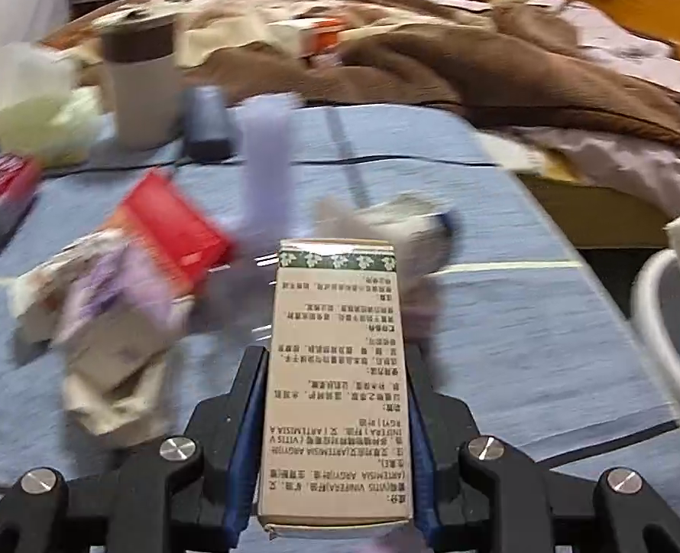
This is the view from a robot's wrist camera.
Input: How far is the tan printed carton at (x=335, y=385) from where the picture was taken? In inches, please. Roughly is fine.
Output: 4 in or so.
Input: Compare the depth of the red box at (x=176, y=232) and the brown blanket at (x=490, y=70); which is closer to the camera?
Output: Pretty sure it's the red box.
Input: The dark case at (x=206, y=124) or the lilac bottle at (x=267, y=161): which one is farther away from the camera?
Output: The more distant is the dark case.
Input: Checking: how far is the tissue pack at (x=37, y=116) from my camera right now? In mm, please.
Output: 364 mm or so.
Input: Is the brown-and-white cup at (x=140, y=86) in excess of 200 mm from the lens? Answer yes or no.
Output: Yes.
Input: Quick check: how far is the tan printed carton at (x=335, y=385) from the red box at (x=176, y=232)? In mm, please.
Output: Around 209 mm, point to point.
